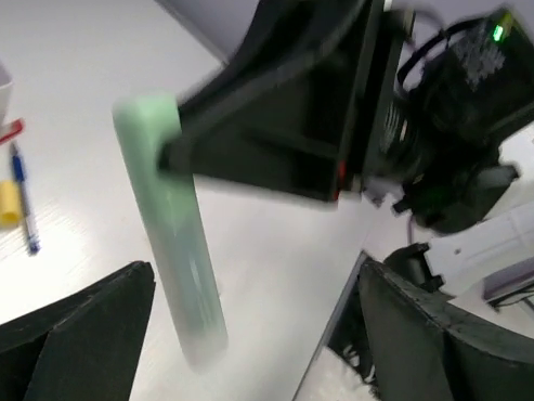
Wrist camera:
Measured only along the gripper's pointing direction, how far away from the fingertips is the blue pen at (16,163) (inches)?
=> Around 9.9in forward.
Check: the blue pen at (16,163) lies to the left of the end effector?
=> Yes
